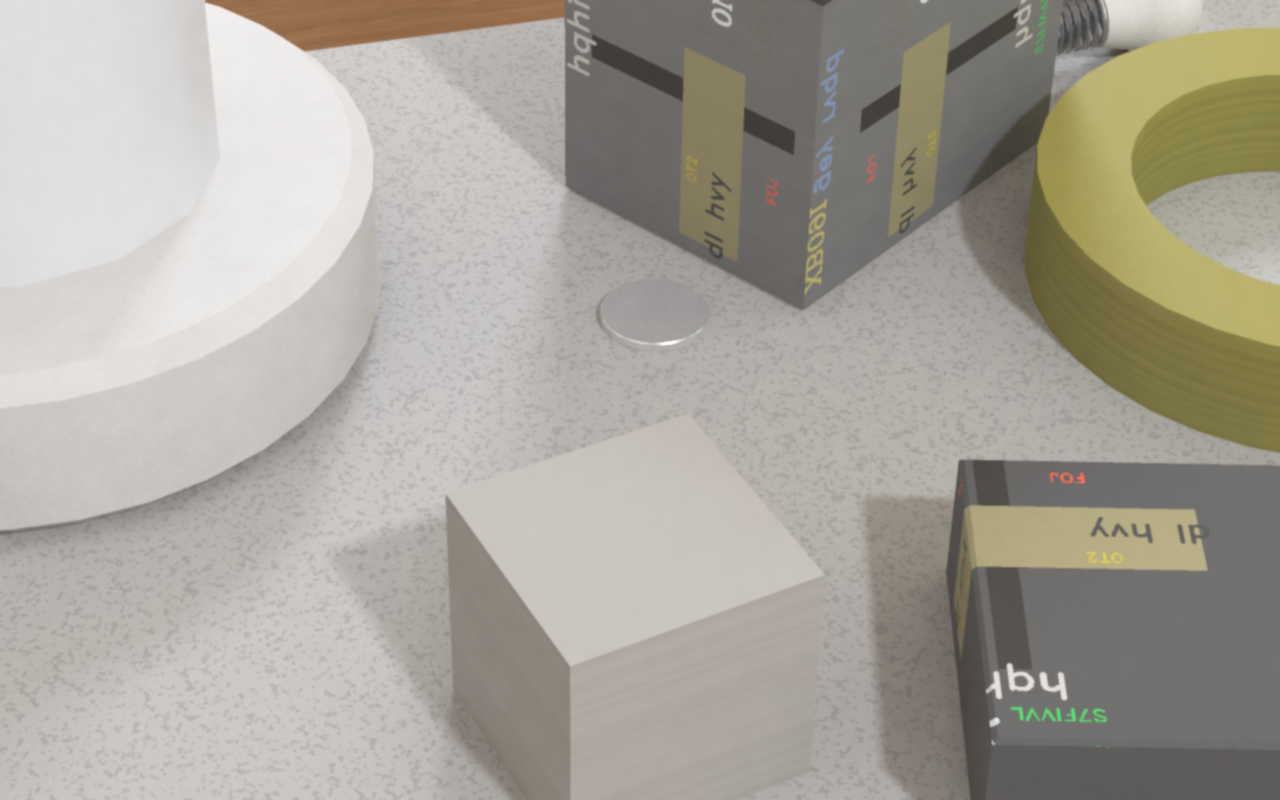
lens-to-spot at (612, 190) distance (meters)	0.565
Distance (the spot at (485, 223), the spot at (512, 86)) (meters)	0.052
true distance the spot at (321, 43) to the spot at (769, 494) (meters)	1.468
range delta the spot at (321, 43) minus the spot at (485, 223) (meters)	1.360
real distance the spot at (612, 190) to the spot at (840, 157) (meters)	0.057
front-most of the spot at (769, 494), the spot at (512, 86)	spot at (769, 494)
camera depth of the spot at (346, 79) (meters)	0.607
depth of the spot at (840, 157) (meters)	0.528
